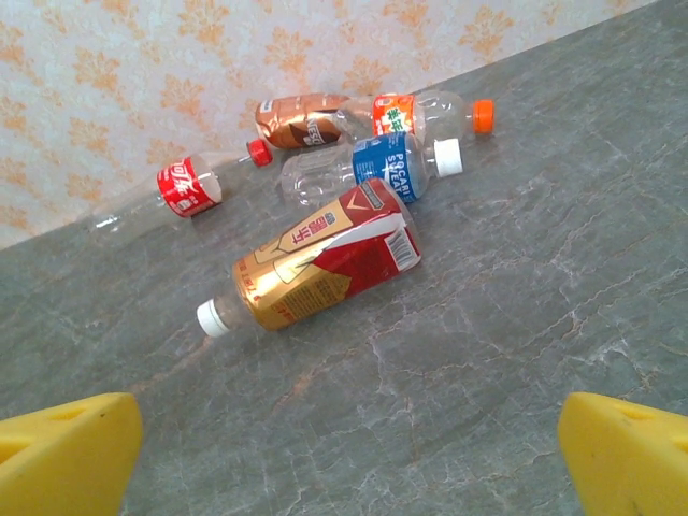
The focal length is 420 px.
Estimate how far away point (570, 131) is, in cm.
37.9
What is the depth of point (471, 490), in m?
0.23
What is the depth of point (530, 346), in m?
0.27
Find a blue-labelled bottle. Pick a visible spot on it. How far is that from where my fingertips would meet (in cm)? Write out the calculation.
Where the fingertips would meet: pixel (350, 412), depth ≈ 9.3 cm
Blue-labelled bottle: pixel (316, 176), depth ≈ 37.5 cm
Ahead = object depth - fingertip depth = 37.5 - 9.3 = 28.2 cm
Right of the fingertips ≈ -2.9 cm
Down from the fingertips ≈ -10.4 cm
Straight-line distance = sqrt(ahead^2 + right^2 + down^2) = sqrt(28.2^2 + (-2.9)^2 + (-10.4)^2) = 30.2 cm
